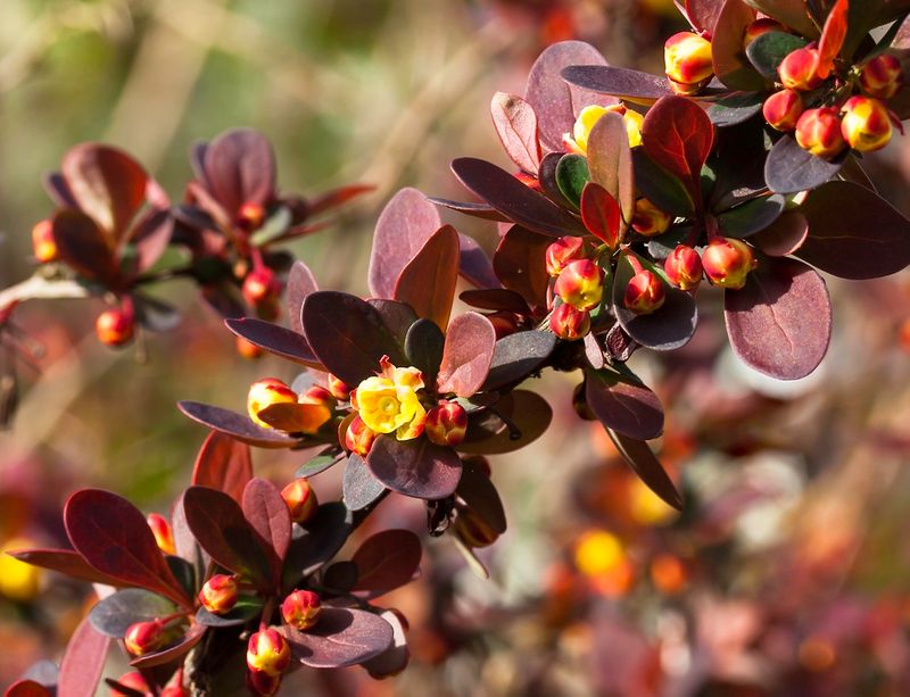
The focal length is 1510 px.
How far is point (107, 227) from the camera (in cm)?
25.2
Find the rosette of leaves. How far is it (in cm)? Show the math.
Position in the image: (242, 552)
Edges: (14, 555), (406, 582)
Size in the image = √((406 - 14)² + (582 - 555)²) = 393 px
Actual size ≈ 5.2 cm
Distance from the camera = focal length · actual size / size in the image = 1510 · 5.2 / 393 = 20.0 cm
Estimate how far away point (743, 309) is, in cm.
18.7
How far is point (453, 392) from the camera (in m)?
0.186
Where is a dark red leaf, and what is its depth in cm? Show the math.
Position in the image: (514, 198)
Edges: (452, 162), (584, 233)
Size in the image = √((584 - 452)² + (233 - 162)²) = 150 px
Actual size ≈ 1.8 cm
Distance from the camera = focal length · actual size / size in the image = 1510 · 1.8 / 150 = 18.1 cm
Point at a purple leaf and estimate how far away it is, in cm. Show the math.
Position in the image: (780, 318)
Edges: (776, 259), (784, 379)
Size in the image = √((784 - 776)² + (379 - 259)²) = 120 px
Actual size ≈ 1.5 cm
Distance from the camera = focal length · actual size / size in the image = 1510 · 1.5 / 120 = 18.9 cm
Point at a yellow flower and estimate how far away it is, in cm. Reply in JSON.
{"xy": [391, 401], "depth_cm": 18.2}
